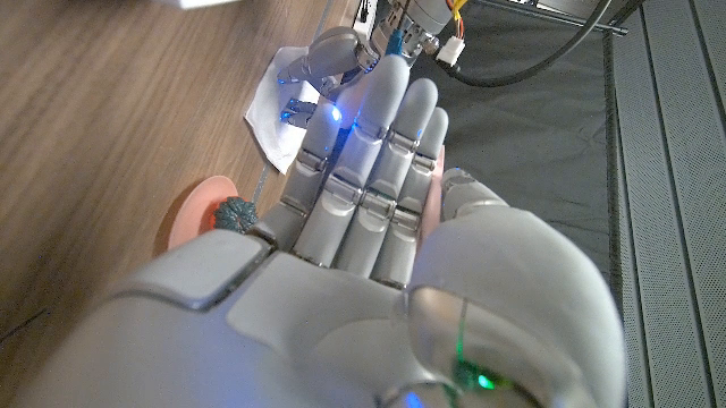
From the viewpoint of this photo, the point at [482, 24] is 31.9 inches away.
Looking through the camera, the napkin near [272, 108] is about 12.8 inches away.
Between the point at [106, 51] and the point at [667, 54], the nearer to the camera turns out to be the point at [106, 51].
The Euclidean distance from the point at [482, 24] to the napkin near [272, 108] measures 32.2 inches.
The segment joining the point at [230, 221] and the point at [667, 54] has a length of 79.4 inches.
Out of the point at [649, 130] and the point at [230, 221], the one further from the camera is the point at [649, 130].
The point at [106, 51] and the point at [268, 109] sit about 7.5 inches from each other.
